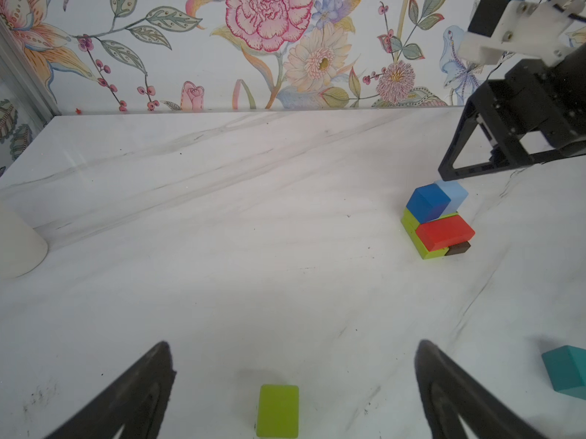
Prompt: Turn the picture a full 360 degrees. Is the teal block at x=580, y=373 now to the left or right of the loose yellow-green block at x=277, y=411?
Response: Right

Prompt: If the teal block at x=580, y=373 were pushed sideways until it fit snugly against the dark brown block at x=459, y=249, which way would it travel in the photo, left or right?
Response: Left

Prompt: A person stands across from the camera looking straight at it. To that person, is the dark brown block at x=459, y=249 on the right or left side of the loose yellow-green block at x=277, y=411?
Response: Left

